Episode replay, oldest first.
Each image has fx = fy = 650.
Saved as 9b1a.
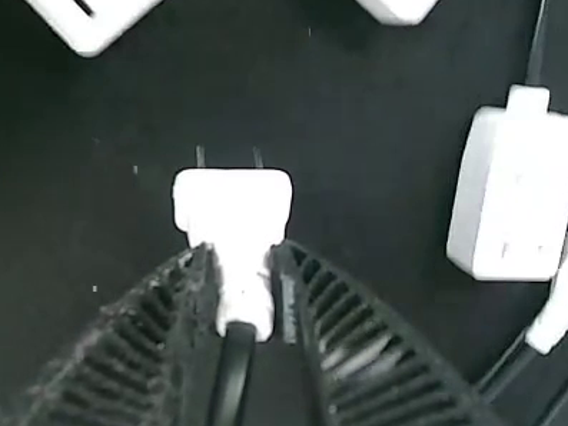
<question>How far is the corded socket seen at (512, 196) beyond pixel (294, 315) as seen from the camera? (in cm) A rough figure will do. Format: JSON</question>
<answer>{"answer_cm": 7}</answer>
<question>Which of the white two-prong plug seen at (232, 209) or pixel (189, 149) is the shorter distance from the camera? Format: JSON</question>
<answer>{"answer": "white two-prong plug seen at (232, 209)"}</answer>
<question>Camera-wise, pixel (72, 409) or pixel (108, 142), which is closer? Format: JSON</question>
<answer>{"answer": "pixel (72, 409)"}</answer>
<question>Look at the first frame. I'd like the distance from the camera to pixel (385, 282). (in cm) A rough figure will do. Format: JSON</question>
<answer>{"answer_cm": 21}</answer>
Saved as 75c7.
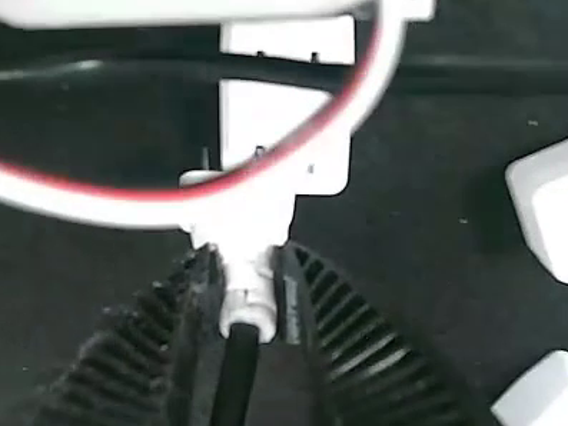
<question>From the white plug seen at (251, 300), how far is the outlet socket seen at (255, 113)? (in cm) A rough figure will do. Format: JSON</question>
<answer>{"answer_cm": 4}</answer>
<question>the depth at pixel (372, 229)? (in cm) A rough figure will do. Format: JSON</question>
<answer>{"answer_cm": 18}</answer>
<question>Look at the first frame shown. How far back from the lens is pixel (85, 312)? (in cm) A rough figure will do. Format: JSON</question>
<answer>{"answer_cm": 19}</answer>
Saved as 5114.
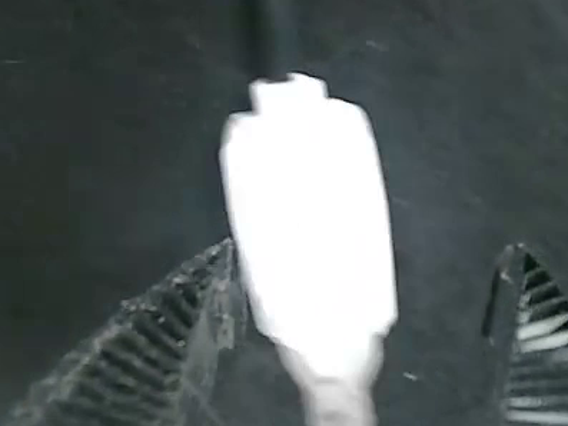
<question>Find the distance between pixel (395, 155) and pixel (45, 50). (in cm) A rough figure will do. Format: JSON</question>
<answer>{"answer_cm": 8}</answer>
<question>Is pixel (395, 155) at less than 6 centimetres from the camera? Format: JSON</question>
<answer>{"answer": false}</answer>
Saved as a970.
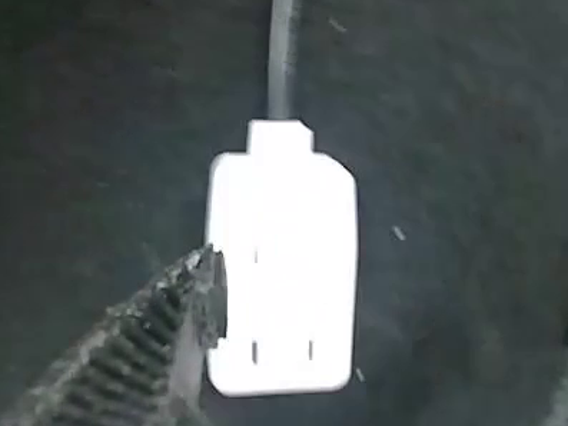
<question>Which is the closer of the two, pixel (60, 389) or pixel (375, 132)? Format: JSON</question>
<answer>{"answer": "pixel (60, 389)"}</answer>
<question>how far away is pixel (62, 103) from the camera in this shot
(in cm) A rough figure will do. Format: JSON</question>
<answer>{"answer_cm": 14}</answer>
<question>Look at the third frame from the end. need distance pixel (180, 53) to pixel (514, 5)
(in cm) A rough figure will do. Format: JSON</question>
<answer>{"answer_cm": 8}</answer>
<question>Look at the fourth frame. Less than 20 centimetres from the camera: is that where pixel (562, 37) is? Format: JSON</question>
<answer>{"answer": true}</answer>
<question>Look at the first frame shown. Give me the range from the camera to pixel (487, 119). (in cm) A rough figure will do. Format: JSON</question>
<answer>{"answer_cm": 19}</answer>
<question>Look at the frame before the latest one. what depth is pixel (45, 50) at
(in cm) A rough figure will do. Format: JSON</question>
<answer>{"answer_cm": 14}</answer>
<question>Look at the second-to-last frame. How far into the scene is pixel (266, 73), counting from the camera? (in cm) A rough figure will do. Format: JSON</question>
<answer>{"answer_cm": 14}</answer>
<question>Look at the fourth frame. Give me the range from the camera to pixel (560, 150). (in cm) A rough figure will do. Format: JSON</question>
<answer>{"answer_cm": 16}</answer>
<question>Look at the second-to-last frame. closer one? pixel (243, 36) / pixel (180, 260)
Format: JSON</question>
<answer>{"answer": "pixel (243, 36)"}</answer>
